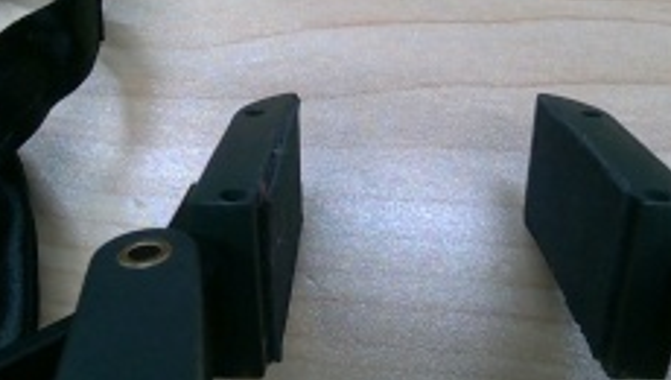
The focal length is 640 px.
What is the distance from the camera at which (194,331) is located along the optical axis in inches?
2.33

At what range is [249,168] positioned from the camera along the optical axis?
0.255 ft

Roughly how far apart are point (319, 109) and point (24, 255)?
55 millimetres

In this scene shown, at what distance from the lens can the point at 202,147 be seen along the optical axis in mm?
117

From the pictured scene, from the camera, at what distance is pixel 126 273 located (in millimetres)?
66

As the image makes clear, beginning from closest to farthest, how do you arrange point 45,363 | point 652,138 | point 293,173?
point 45,363, point 293,173, point 652,138

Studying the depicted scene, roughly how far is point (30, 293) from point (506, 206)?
0.077 metres

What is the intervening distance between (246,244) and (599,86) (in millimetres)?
83

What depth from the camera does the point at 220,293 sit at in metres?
0.074

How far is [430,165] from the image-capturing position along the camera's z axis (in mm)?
115

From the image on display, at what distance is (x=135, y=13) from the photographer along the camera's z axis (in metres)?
0.131

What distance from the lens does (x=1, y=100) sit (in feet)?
0.310

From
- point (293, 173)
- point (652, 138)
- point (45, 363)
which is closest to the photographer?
point (45, 363)

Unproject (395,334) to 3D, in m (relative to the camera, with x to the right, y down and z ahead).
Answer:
(0.010, 0.023, 0.103)

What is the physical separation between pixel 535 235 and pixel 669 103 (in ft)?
0.133

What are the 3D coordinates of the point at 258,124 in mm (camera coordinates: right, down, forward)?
(-11, -9, 89)

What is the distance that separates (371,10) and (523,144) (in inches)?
1.66

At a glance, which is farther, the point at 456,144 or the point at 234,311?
the point at 456,144

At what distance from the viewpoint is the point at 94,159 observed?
117 mm

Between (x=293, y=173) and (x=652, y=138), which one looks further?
(x=652, y=138)

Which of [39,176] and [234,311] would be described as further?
[39,176]

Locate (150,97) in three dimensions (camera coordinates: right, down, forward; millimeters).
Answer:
(-36, -18, 122)
